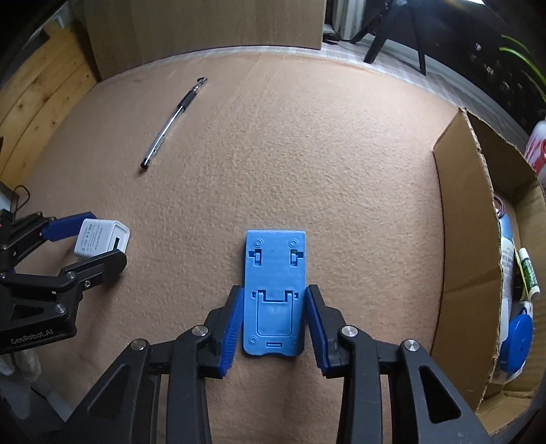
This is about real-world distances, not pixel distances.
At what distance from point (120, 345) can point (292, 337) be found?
5.28 inches

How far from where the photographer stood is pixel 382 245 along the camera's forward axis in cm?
13.3

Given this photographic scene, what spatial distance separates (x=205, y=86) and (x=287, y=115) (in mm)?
128

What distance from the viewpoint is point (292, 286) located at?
0.12 meters

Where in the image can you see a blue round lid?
(518, 344)

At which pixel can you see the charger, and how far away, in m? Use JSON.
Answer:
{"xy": [102, 239], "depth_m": 0.121}

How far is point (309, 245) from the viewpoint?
136mm

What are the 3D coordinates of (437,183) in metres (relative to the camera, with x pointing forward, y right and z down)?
(0.147, 0.154, -0.048)

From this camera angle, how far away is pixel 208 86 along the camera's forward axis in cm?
20.7

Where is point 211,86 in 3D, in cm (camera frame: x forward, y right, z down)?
(20.6, -7.8, -18.7)

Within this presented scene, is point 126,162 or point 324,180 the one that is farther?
point 126,162

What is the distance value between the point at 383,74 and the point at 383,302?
0.32 m

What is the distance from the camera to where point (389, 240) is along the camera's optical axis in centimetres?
13.4

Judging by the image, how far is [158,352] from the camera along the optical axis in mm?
65

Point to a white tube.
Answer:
[527, 271]

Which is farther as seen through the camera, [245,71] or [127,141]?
[245,71]

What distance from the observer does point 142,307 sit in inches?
4.94

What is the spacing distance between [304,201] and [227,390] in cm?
14.0

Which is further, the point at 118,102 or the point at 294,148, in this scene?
the point at 118,102

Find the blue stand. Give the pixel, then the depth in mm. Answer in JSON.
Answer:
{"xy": [275, 290], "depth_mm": 119}

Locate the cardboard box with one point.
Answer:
(460,239)

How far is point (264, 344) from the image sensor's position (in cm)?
11.1
